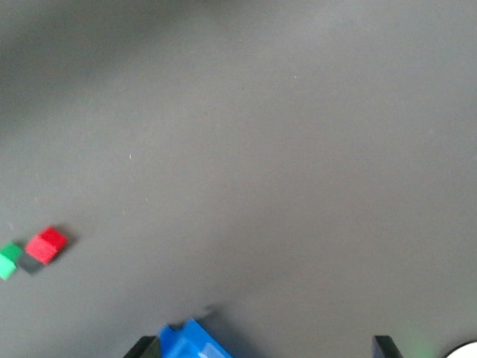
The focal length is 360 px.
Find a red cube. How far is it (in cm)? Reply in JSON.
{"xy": [44, 247], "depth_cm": 55.8}
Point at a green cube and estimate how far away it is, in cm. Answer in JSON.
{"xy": [0, 262], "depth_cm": 57.0}
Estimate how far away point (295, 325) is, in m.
0.676
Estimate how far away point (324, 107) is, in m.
0.524
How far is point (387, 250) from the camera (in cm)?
62.2
